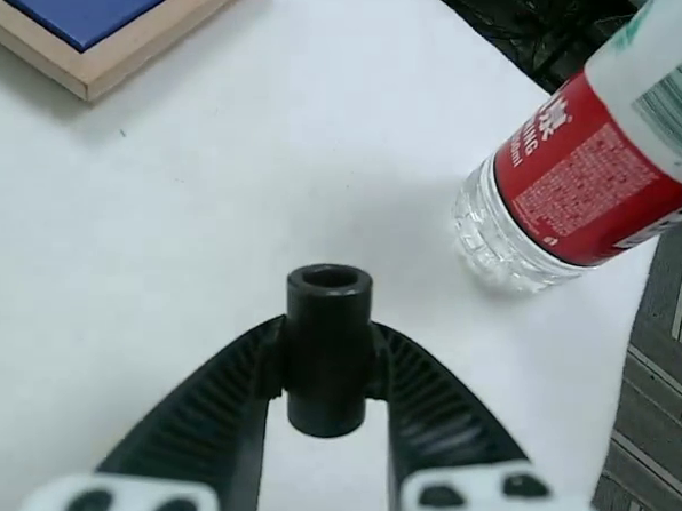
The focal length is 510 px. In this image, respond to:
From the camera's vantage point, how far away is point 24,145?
18.2cm

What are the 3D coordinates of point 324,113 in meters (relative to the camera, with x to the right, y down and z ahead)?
(-0.007, -0.064, 0.233)

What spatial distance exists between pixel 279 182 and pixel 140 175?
0.052 metres

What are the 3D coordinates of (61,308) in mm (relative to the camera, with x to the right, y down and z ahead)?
(-87, 16, 163)

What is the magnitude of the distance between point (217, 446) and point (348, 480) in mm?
94

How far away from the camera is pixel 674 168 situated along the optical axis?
15.0 cm

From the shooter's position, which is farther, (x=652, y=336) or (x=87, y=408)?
(x=652, y=336)

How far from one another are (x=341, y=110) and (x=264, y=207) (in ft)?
0.219

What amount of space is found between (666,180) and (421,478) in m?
0.127

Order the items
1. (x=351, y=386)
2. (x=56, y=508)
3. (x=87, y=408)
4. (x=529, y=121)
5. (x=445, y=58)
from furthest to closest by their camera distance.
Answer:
(x=445, y=58), (x=529, y=121), (x=87, y=408), (x=351, y=386), (x=56, y=508)

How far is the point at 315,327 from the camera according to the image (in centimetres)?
11.4

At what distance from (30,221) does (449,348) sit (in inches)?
6.08

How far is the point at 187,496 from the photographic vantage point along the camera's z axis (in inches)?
2.93

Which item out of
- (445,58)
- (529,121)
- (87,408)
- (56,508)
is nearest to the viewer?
(56,508)

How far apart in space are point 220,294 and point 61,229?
5.5 cm

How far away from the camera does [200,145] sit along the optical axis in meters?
0.205

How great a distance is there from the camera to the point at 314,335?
0.375 feet

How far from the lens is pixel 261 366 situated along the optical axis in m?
0.111

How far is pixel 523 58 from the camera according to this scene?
1.307 metres

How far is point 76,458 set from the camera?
0.148m

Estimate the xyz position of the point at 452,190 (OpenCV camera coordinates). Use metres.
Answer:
(0.052, -0.030, 0.239)

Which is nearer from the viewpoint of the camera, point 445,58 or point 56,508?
point 56,508
